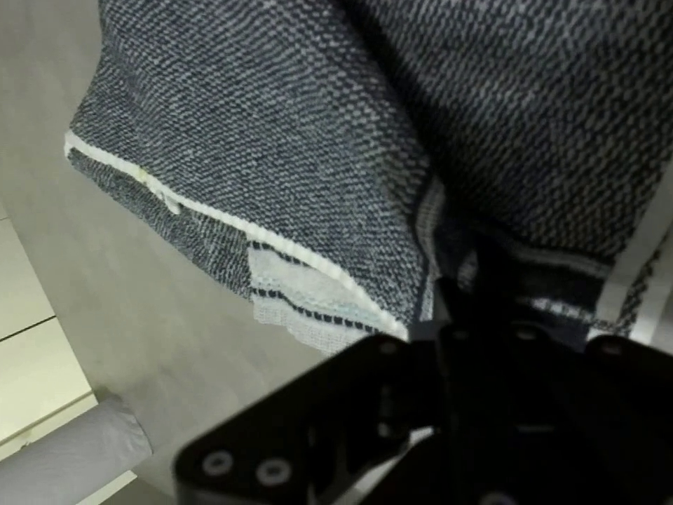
- Which of the surface at (51, 313) and the towel at (261, 126) is at the greater distance from the camera?
- My answer is the surface at (51, 313).
- how far away is the surface at (385, 181) from the camera in this shot
- Its depth is about 177 millimeters.
- Given the surface at (12, 252) and the surface at (8, 157), return the one farther from the camera.
- The surface at (12, 252), it's more distant.
